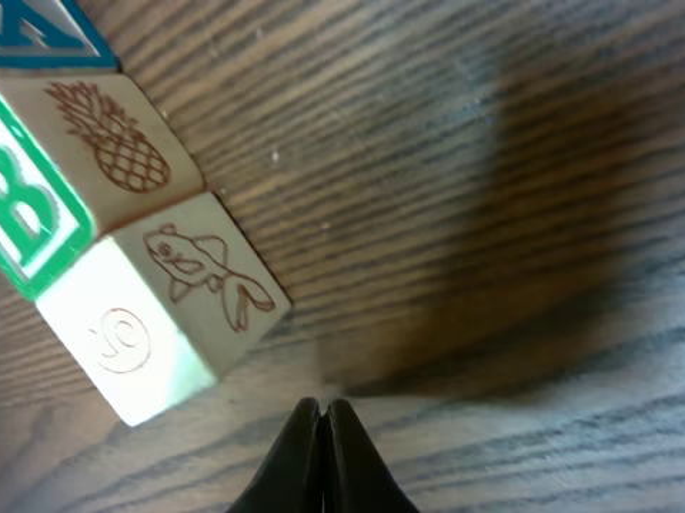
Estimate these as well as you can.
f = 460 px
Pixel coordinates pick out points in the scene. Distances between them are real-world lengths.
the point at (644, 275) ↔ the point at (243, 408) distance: 9.4 cm
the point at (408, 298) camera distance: 9.2 cm
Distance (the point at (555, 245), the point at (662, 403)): 3.4 cm
